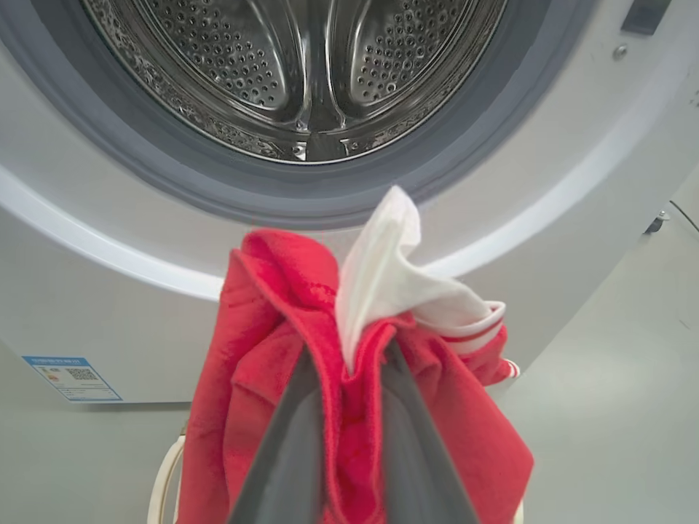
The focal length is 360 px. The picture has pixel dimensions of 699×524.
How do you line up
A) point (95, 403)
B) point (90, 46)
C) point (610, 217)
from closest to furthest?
point (90, 46), point (610, 217), point (95, 403)

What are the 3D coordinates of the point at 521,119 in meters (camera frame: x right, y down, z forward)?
(0.118, -0.097, 0.246)

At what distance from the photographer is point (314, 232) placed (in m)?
0.30

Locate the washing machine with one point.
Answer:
(97, 292)

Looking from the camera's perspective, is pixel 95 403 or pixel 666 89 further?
pixel 95 403

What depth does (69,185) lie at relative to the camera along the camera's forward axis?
24.8cm

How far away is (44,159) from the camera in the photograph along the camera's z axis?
0.23 m

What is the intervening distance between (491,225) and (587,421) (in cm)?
50.6

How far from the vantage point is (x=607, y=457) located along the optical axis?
21.58 inches

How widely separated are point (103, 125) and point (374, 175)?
187mm

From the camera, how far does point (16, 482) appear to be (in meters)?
0.33

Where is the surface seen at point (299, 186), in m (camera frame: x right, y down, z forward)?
(-0.038, -0.057, 0.274)

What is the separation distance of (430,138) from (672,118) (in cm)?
15.6

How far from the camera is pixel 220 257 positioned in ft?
1.00

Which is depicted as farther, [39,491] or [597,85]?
[39,491]

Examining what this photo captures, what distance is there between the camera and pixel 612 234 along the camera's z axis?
30.3 centimetres

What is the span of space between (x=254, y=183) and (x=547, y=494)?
1.859ft

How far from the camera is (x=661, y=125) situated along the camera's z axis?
0.762 ft
